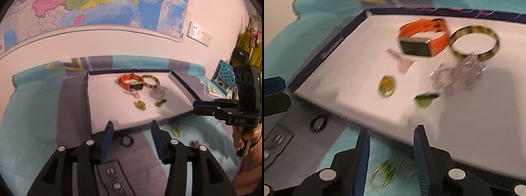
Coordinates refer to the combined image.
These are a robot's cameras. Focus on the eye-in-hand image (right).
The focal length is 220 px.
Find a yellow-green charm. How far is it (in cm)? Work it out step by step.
Position in the image: (386, 86)
Opposite edges: (384, 97), (390, 75)
Span in pixels = sqrt((390 - 384)^2 + (97 - 75)^2) = 23 px
Actual span ≈ 2.4 cm
Depth = focal length * actual span / span in pixels = 220 * 2.4 / 23 = 23.0 cm
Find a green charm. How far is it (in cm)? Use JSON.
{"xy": [425, 99], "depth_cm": 20.7}
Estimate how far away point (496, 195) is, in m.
0.068
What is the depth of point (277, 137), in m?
0.250
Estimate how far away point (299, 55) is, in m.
0.388
